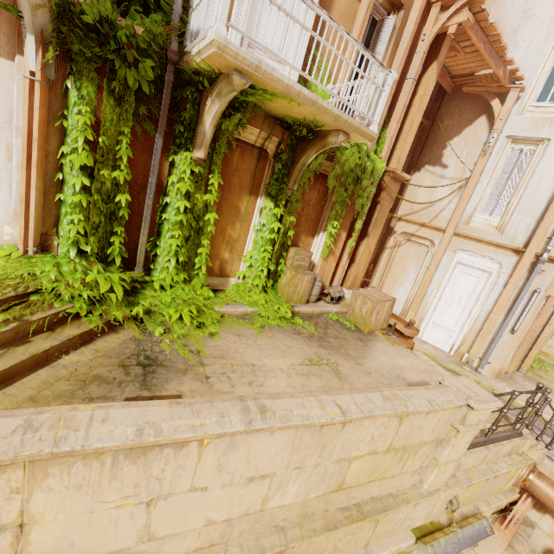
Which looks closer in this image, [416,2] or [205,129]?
[205,129]

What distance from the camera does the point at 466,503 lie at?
4691 mm

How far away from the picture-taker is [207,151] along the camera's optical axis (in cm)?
545

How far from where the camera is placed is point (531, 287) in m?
9.26

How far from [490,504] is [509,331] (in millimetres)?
6729

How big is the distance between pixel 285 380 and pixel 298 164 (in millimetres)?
4742

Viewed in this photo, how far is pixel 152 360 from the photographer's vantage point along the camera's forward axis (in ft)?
13.9

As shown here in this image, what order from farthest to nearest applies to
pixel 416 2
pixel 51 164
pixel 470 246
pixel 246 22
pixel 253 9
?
pixel 470 246 → pixel 416 2 → pixel 253 9 → pixel 51 164 → pixel 246 22

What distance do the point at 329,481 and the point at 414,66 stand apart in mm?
9903

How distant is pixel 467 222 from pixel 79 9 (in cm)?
1228

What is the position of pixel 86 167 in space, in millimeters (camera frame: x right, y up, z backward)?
(-3165, 1816, -4594)

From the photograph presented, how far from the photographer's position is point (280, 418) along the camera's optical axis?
2.29 metres

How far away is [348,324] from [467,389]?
4.41 m

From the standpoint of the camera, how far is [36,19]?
3656 mm

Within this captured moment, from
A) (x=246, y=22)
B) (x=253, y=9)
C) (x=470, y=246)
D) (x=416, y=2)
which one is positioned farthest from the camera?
(x=470, y=246)

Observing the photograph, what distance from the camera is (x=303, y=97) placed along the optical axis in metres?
4.59

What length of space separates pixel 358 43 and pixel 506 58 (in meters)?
7.37

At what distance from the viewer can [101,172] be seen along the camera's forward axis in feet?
15.3

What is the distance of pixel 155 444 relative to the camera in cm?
188

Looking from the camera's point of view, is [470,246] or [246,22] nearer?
[246,22]

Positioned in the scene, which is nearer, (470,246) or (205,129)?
(205,129)

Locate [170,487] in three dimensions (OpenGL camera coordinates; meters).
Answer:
(-0.81, -1.59, -2.10)

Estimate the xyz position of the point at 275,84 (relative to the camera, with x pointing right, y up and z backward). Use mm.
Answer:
(-20, 2985, -4293)
